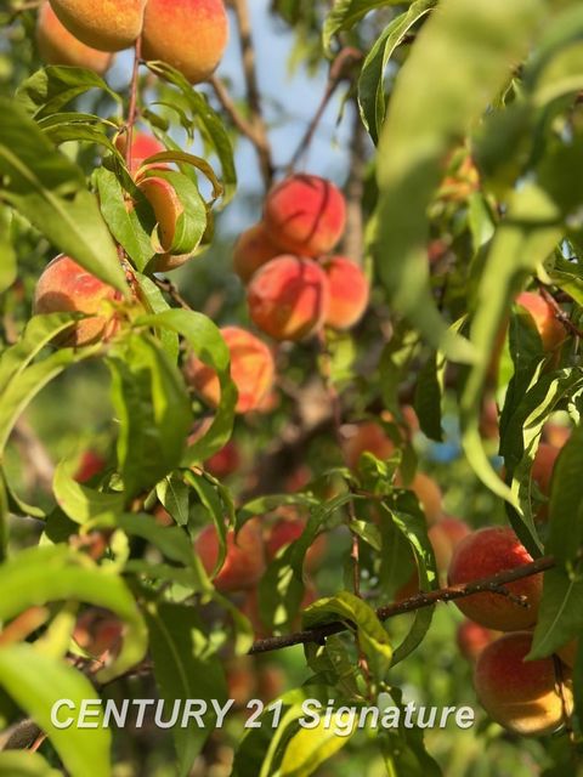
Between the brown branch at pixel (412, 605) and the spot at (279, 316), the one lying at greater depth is the spot at (279, 316).
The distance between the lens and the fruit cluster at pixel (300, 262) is 1131 mm.
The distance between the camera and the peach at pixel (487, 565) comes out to 849 mm.
